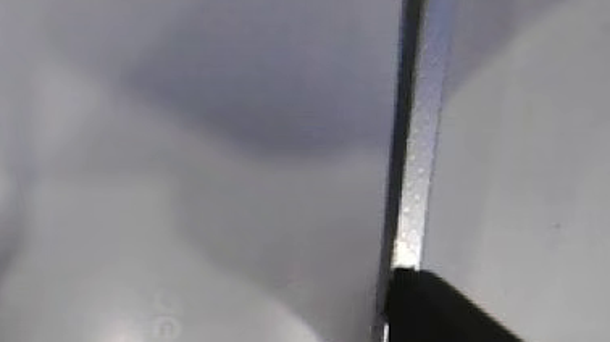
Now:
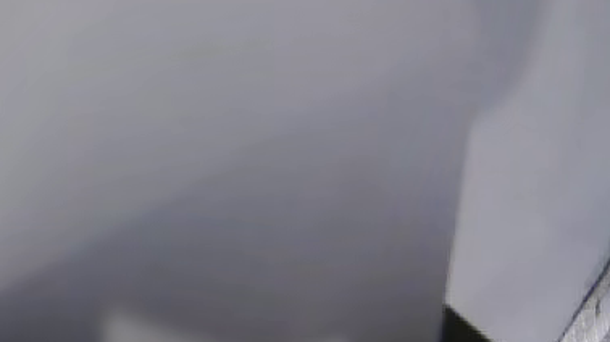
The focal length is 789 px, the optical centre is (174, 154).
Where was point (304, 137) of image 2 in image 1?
out of view
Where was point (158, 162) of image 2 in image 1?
out of view
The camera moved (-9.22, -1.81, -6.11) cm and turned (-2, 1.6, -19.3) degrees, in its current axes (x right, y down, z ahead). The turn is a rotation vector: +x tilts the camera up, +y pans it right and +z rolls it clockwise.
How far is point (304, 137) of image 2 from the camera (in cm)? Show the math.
In image 1: out of view, so can't triangulate
Depth by eye: about 8.8 cm
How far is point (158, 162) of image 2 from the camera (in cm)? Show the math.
In image 1: out of view, so can't triangulate
Depth by eye: about 8.8 cm
